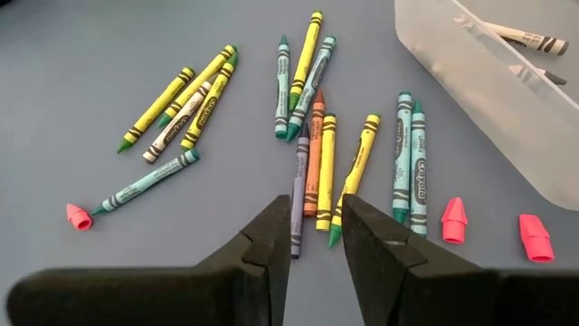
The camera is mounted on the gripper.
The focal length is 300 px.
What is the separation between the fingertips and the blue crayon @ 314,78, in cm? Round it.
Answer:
14 centimeters
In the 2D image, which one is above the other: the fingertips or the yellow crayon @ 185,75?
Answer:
The yellow crayon @ 185,75
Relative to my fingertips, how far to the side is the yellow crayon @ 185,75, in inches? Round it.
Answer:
Left by 4 inches
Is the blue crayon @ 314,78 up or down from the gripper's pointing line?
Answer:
Up
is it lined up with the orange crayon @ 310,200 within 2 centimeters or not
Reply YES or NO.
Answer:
NO
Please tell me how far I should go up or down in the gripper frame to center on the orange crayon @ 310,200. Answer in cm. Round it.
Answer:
Down by 3 centimeters
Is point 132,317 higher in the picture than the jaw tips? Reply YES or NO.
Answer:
NO
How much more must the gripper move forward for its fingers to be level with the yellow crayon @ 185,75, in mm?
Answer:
161 millimeters
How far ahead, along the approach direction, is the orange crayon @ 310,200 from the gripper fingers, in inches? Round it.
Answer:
3 inches
